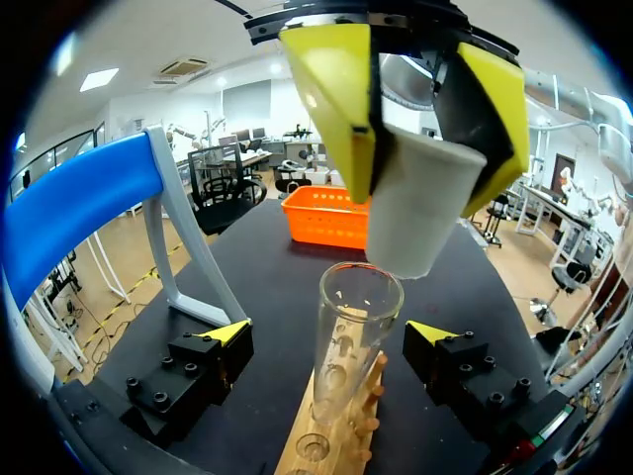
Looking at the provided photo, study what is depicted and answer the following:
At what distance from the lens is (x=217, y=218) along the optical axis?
1.297m

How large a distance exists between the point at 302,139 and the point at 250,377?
15.055ft

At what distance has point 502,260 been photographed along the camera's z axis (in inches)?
67.76

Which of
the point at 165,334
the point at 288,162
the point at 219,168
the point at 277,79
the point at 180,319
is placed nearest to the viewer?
the point at 165,334

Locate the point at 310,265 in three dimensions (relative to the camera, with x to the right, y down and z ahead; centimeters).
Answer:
(-3.0, 3.6, 39.6)

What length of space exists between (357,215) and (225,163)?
1.633 metres

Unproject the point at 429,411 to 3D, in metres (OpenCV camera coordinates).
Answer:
(0.119, 0.188, 0.162)

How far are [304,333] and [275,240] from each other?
0.255m

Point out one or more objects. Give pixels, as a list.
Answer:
- tube [358, 328]

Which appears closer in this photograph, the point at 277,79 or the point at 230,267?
the point at 230,267

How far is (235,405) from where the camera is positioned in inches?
6.69

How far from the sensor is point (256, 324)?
27.6 centimetres

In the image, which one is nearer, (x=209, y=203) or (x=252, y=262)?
(x=252, y=262)

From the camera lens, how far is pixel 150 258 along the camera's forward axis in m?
1.629

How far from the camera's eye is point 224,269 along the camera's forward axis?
377 millimetres

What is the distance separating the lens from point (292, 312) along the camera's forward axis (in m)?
0.299

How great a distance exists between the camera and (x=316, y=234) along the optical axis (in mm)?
442
